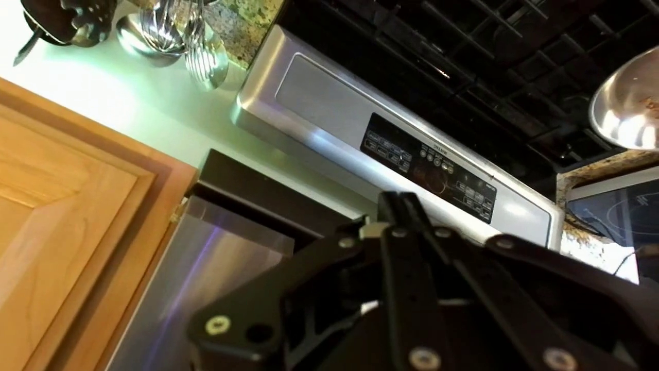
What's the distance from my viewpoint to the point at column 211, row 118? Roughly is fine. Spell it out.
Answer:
seven hundred thirteen millimetres
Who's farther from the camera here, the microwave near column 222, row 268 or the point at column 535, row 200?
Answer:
the point at column 535, row 200
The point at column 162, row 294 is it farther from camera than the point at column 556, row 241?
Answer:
no
